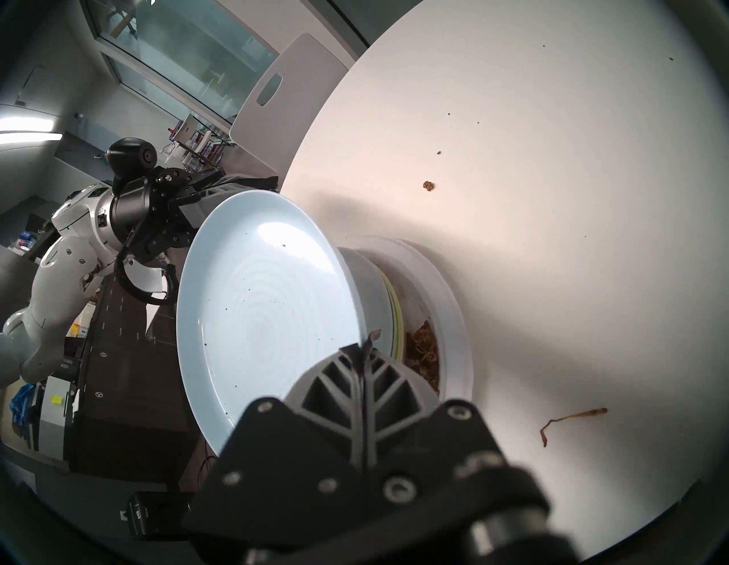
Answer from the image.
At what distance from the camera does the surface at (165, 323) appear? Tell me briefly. 103.3 in from the camera.
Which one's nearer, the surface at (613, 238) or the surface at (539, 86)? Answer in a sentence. The surface at (613, 238) is nearer the lens.
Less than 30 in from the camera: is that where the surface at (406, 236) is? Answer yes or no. Yes.
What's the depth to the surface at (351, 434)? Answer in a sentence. That's 2.7 in.
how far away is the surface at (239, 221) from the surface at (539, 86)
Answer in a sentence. I get 11.4 in.
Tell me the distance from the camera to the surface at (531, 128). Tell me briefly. Around 8.4 in.
